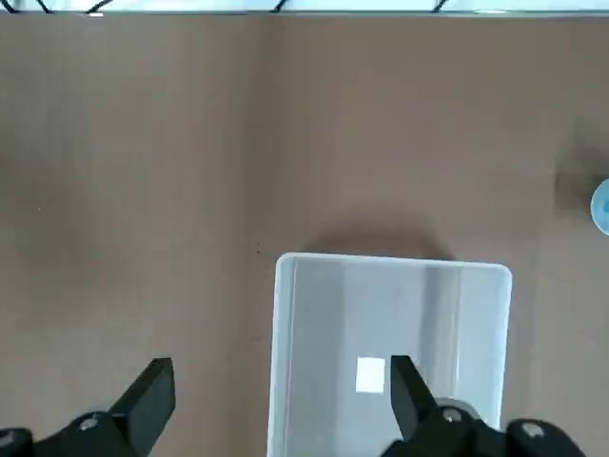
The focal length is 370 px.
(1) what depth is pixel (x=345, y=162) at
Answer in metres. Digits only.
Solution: 0.465
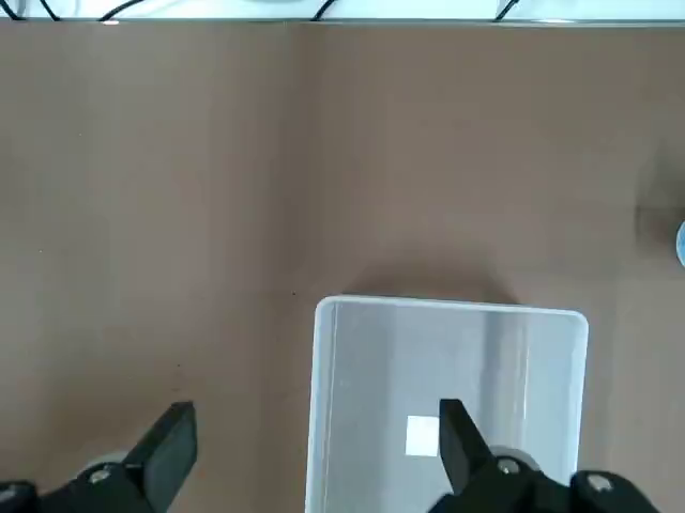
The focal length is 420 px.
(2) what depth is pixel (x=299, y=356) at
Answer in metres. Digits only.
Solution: 0.463
